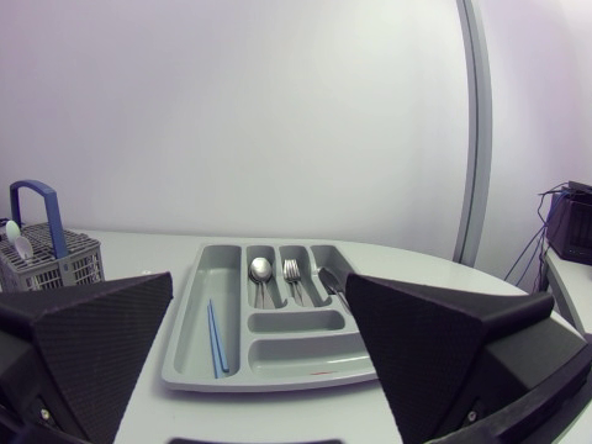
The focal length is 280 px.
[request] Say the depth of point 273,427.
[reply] Roughly 8.7 inches
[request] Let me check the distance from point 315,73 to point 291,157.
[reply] Roughly 10.0 inches
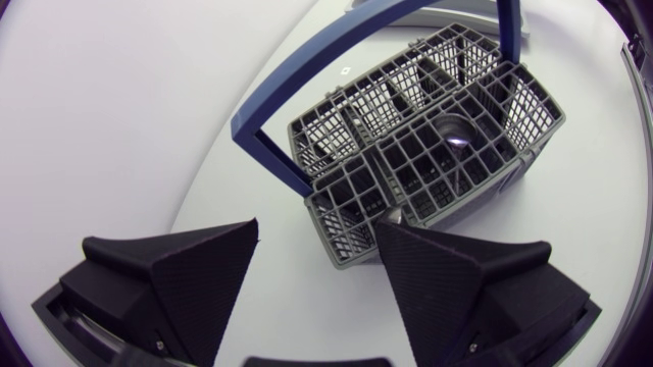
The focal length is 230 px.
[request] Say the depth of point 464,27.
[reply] Roughly 6.5 inches
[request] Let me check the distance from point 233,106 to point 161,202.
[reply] Roughly 11.8 inches
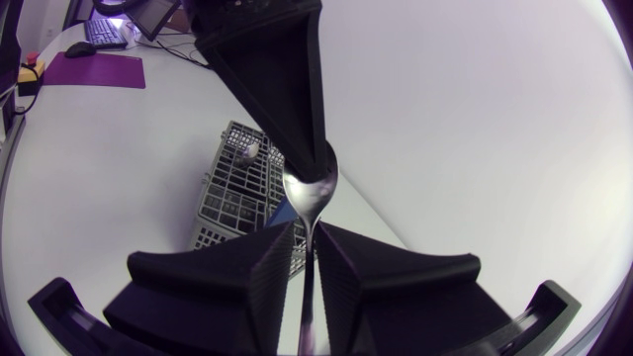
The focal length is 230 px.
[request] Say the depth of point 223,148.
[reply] Roughly 11.2 inches
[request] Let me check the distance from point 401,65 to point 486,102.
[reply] Roughly 11.4 inches
